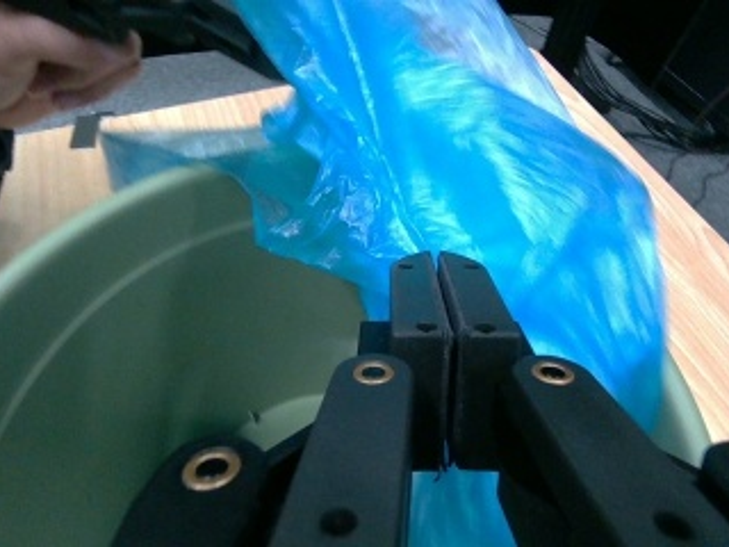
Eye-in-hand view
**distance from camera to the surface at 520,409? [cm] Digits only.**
7

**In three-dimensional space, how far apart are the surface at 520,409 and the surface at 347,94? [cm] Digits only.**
12

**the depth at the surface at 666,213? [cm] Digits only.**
45

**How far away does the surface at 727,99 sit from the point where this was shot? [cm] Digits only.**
132

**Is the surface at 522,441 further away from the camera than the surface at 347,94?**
nope

